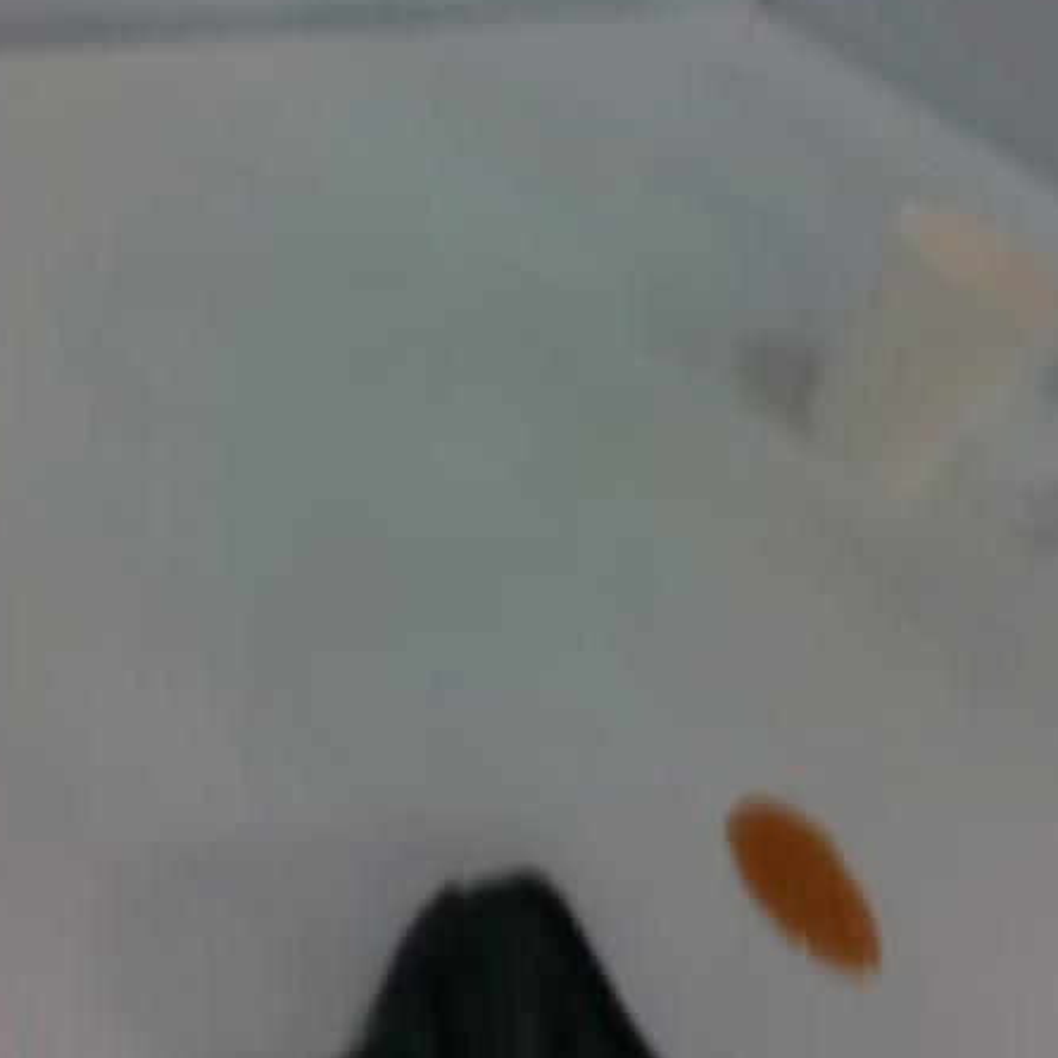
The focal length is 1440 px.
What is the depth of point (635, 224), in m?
0.616
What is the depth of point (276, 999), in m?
0.272
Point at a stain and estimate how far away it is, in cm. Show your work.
Pixel: (802, 885)
Opposite edges: (751, 799), (856, 974)
Apparent size = √((856 - 751)² + (974 - 799)²) = 204 px
Real size ≈ 4.8 cm
Distance from the camera = focal length × real size / apparent size = 1440 × 4.8 / 204 = 33.9 cm
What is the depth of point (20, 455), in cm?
36.5
